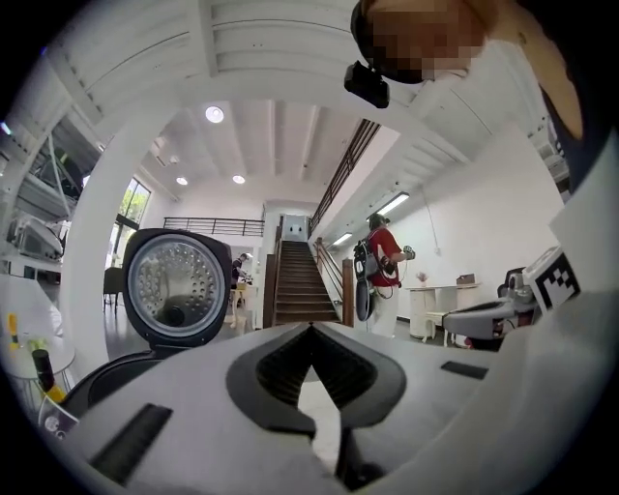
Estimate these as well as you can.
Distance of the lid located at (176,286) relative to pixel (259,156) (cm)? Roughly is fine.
Approximately 679 centimeters.
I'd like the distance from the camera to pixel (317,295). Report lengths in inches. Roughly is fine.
Approximately 125 inches.
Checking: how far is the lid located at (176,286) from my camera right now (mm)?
Approximately 255 millimeters.
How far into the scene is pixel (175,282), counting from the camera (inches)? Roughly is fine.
Approximately 10 inches.
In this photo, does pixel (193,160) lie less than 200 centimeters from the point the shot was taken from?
No.
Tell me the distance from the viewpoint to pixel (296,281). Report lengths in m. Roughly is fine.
Approximately 3.60 meters.
